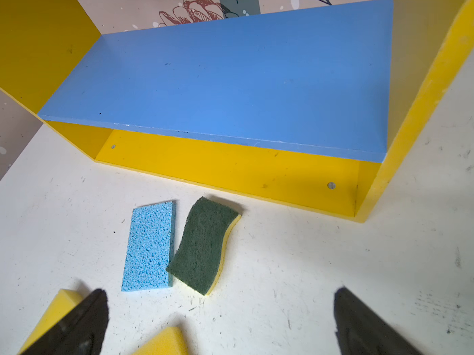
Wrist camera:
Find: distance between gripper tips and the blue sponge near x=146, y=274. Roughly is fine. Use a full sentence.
Right now, the blue sponge near x=146, y=274 is 27 cm from the gripper tips.
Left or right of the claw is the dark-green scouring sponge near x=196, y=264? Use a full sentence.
To line up with the dark-green scouring sponge near x=196, y=264, the gripper must shift left.
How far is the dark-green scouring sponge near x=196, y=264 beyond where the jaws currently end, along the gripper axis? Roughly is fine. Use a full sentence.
Projected onto the approach axis, the distance from the fingertips to the dark-green scouring sponge near x=196, y=264 comes to 16 cm.
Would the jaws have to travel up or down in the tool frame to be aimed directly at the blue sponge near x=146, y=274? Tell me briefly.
It's down in the gripper's frame.
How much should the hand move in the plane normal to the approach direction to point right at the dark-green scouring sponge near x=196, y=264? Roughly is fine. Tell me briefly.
Shift 3 cm to the left and 15 cm down.
